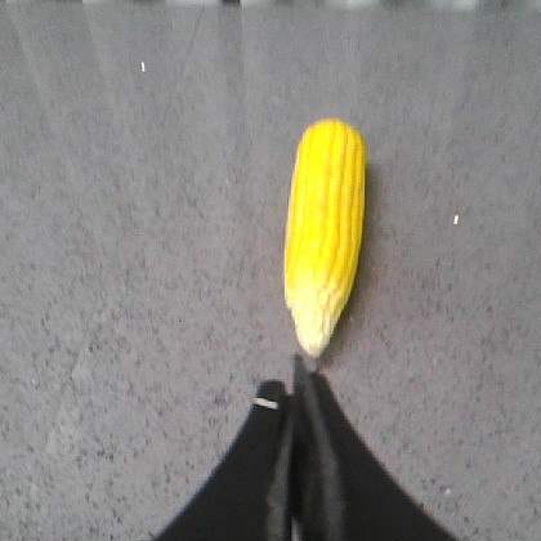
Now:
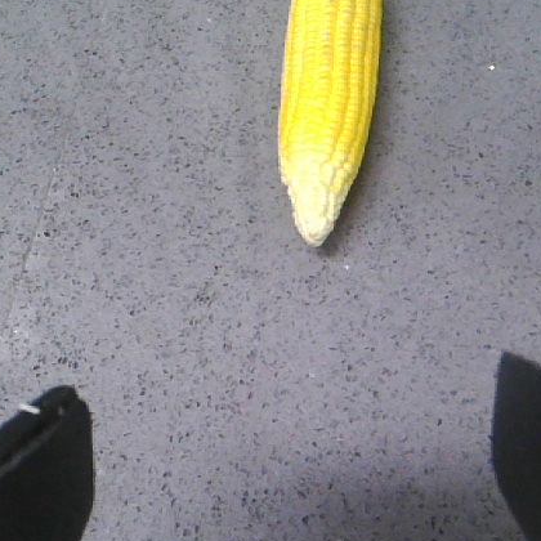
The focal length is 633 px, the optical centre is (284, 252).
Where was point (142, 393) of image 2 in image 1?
[167, 481]
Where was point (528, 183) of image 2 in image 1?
[489, 309]
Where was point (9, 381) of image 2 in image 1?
[55, 471]
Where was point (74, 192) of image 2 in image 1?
[114, 315]
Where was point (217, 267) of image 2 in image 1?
[232, 375]
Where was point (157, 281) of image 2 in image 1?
[182, 387]
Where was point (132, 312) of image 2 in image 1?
[160, 413]
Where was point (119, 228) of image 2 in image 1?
[151, 344]
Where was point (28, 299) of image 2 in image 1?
[74, 402]
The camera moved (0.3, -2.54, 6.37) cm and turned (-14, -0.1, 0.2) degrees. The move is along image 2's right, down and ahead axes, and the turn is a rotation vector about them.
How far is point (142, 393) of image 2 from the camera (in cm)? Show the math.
Same point in image 1: (167, 481)
Lens distortion: small
Without the rotation = (167, 481) rotated by (14, 0.1, -0.2) degrees = (175, 318)
Parallax in y = 318 - 393 = -75 px
Pixels from centre = 318 - 252 = 66 px
Depth = (focal length * move down - pixels from centre * move ahead) / parallax = (633 * (-2.54) - 66 * 6.37) / (-75) = (-1607.82 - 420.42) / (-75) = -2028.24 / (-75) = 27.0 cm
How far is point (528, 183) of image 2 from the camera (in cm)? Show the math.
Same point in image 1: (489, 309)
Lens distortion: small
Without the rotation = (489, 309) rotated by (14, 0.1, -0.2) degrees = (492, 153)
Parallax in x = 492 - 528 = -36 px
Pixels from centre = 492 - 284 = 208 px
Depth = (focal length * move right - pixels from centre * move ahead) / parallax = (633 * 0.3 - 208 * 6.37) / (-36) = (189.9 - 1324.96) / (-36) = -1135.06 / (-36) = 31.5 cm
